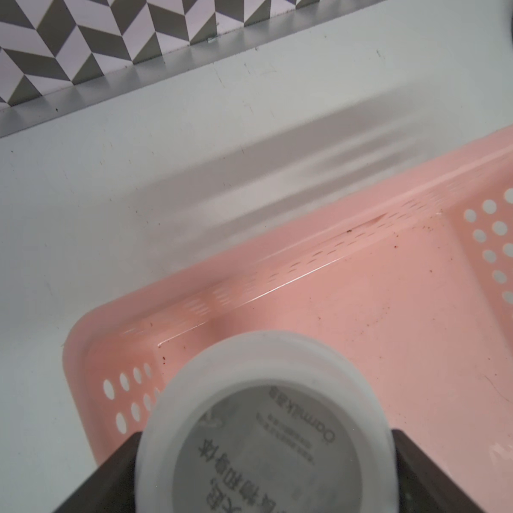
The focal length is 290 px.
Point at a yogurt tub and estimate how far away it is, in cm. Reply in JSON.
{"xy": [267, 435], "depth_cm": 8.3}
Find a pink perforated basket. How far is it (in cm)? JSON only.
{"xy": [461, 275], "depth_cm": 22.0}
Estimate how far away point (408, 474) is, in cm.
7.2
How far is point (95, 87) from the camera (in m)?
0.229
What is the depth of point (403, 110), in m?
0.244
